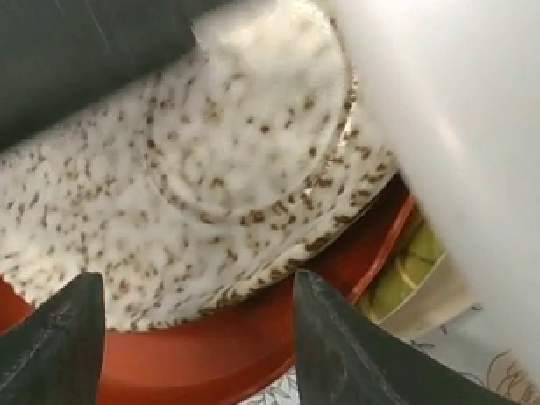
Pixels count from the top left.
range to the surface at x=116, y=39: 8.9 centimetres
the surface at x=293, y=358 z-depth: 15.3 centimetres
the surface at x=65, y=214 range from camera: 20.8 centimetres
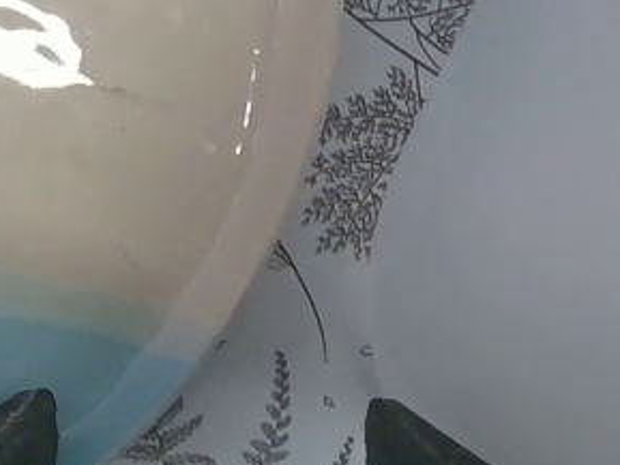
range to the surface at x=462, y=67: 18.2 centimetres
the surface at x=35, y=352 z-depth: 14.8 centimetres
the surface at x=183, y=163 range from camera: 15.5 centimetres
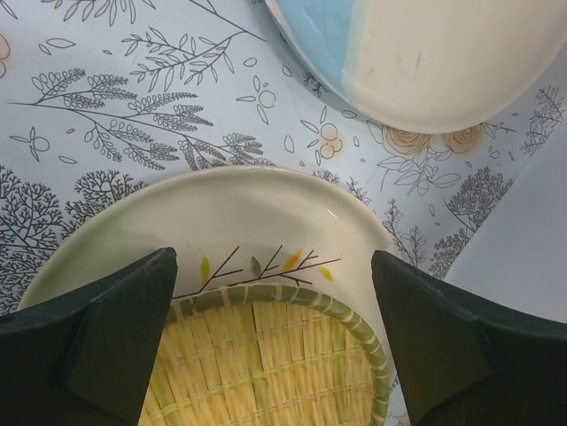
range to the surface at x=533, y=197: 20.6 centimetres
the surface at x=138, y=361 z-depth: 11.0 centimetres
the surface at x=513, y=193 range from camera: 22.0 centimetres
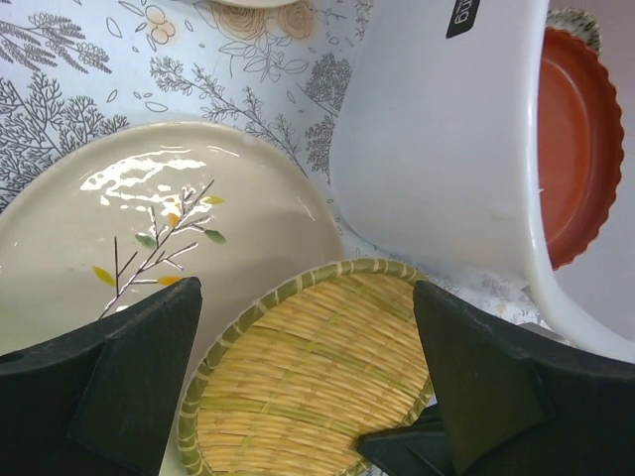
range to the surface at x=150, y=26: 19.2 centimetres
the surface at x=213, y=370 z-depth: 18.8 centimetres
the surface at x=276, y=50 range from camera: 23.9 centimetres
